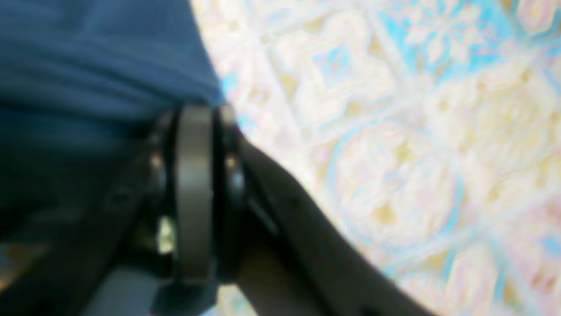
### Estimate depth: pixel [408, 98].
about 30.1 centimetres

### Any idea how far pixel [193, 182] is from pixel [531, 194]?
about 27.3 centimetres

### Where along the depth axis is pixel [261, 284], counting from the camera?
about 8.9 centimetres

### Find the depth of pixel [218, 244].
about 9.8 centimetres

